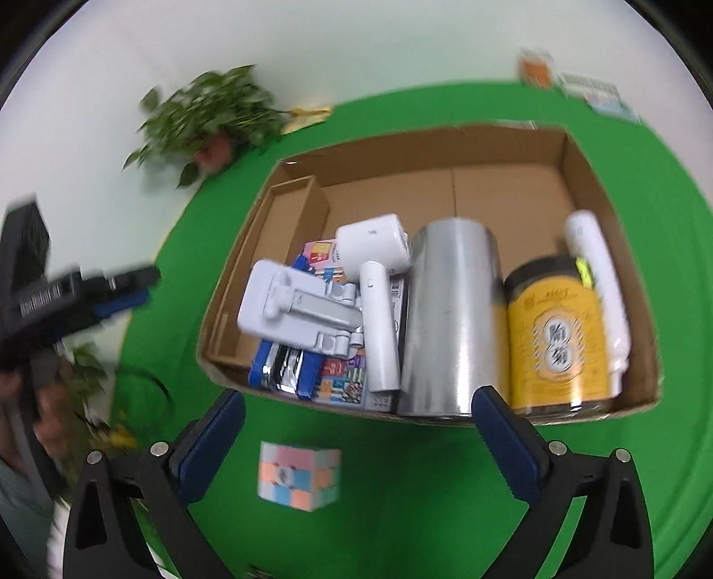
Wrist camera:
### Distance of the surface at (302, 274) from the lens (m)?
Around 0.222 m.

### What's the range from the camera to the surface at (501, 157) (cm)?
Around 30.4 cm.

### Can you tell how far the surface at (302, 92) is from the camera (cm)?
Around 64.0 cm.

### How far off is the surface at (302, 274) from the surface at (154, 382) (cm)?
Around 44.8 cm.

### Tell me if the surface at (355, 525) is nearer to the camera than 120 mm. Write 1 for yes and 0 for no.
0

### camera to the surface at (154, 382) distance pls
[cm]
Around 42.3 cm.

